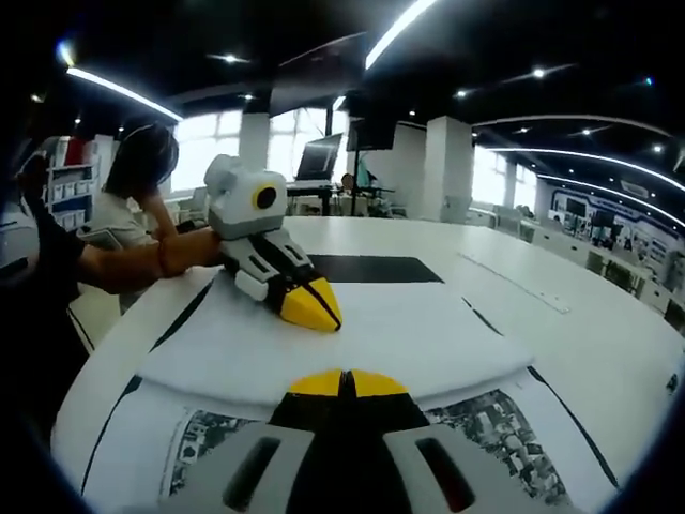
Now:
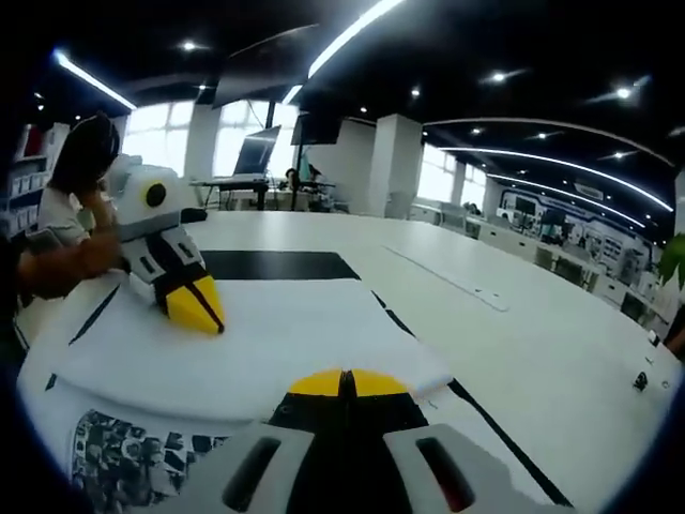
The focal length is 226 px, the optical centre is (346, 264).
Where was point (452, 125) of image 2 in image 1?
[500, 125]
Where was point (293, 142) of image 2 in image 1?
[349, 148]
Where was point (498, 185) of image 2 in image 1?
[548, 186]
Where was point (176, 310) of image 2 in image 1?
[293, 308]
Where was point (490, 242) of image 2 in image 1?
[546, 246]
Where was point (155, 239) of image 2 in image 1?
[259, 240]
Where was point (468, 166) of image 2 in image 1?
[518, 167]
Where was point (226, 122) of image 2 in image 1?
[277, 130]
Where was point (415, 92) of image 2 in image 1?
[461, 93]
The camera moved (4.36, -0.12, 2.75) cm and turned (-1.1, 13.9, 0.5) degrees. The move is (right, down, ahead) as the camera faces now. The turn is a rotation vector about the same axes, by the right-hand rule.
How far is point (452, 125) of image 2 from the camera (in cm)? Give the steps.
In image 1: (500, 125)
Lens distortion: too large to triangulate
Depth by eye: about 380.7 cm
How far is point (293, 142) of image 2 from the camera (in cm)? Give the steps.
In image 1: (349, 148)
Lens distortion: too large to triangulate
Depth by eye: about 193.4 cm
